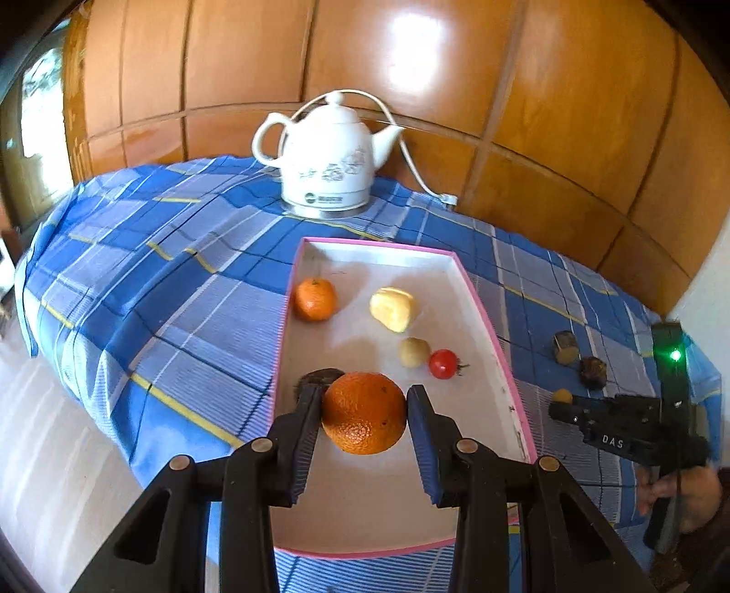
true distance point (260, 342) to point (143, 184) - 62.1 cm
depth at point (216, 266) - 30.3 cm
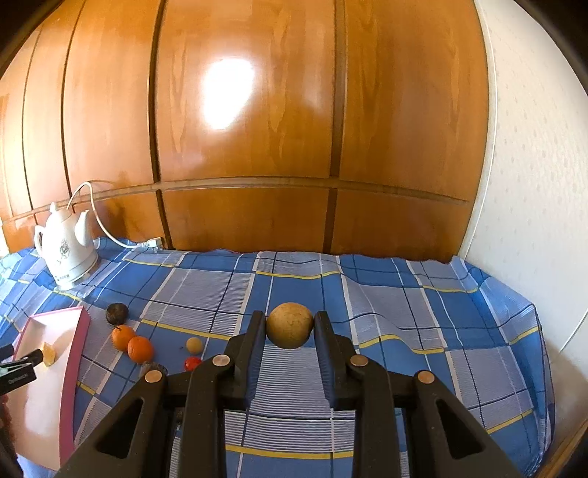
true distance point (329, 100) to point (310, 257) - 32.7 cm
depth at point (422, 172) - 40.8 cm
